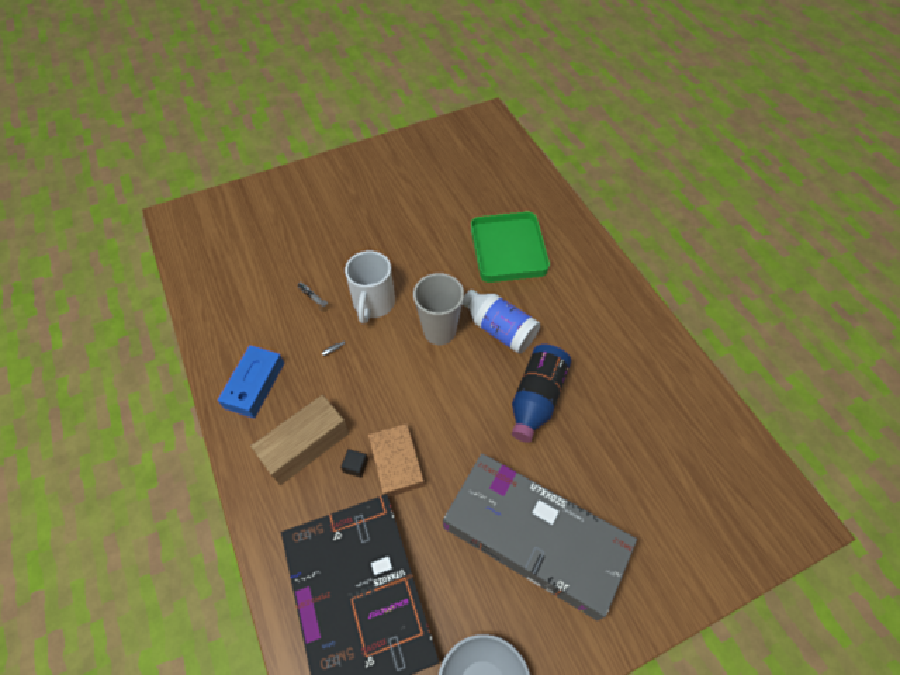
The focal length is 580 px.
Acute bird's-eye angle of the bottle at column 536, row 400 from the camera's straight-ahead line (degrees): 23
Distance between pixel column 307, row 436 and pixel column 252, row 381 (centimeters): 14.2
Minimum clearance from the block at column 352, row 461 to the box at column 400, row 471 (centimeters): 0.9
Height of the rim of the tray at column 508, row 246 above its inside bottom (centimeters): 1.8
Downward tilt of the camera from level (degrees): 59
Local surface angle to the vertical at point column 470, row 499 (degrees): 90
